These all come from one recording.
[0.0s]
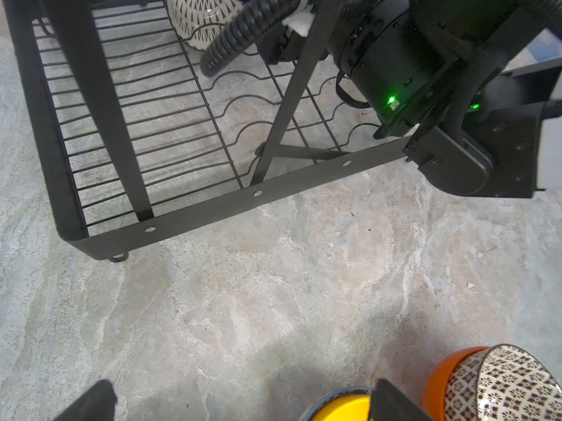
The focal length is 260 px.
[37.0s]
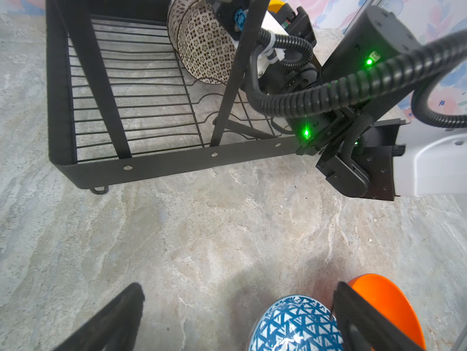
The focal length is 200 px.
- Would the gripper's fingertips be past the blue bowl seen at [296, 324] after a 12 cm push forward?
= Yes.
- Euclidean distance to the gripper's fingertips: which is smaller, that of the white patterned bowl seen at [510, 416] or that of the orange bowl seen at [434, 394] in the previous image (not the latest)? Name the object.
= orange bowl
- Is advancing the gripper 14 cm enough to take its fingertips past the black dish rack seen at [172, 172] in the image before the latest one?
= No.
